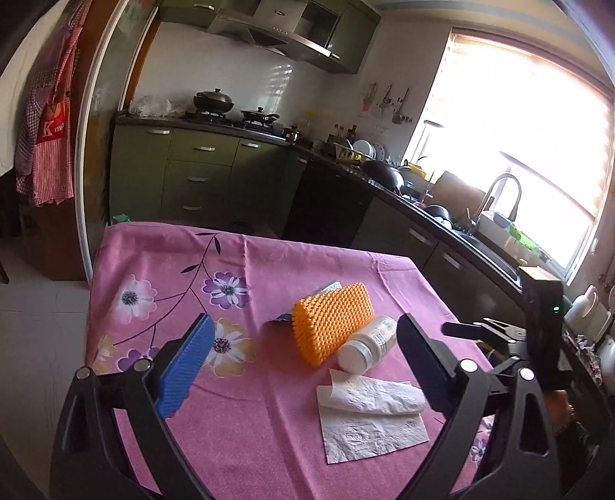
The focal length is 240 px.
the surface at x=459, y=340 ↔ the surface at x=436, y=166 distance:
137.0 centimeters
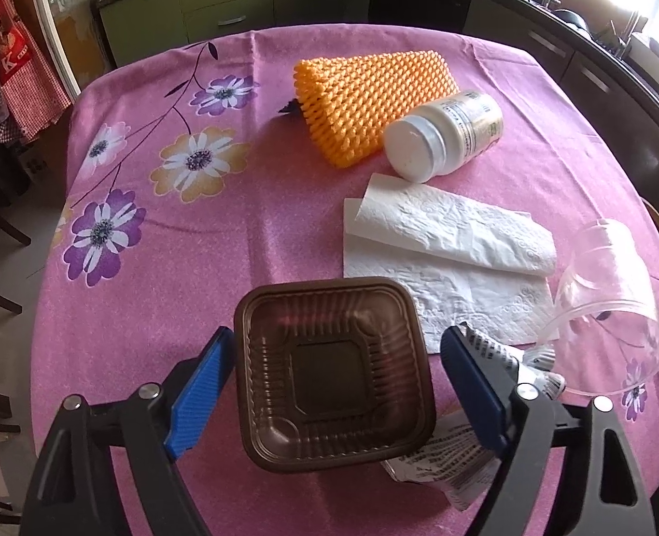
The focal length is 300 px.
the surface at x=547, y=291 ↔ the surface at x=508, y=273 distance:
3.2 centimeters
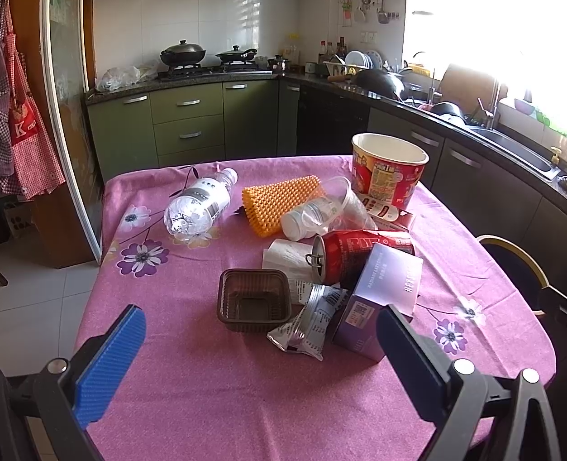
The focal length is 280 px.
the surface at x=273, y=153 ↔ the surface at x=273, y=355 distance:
189.1 centimeters
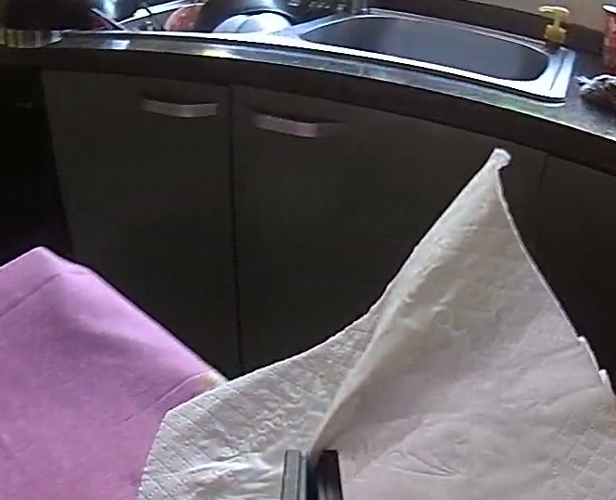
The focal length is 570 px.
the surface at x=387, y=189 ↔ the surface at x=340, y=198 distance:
6.8 centimeters
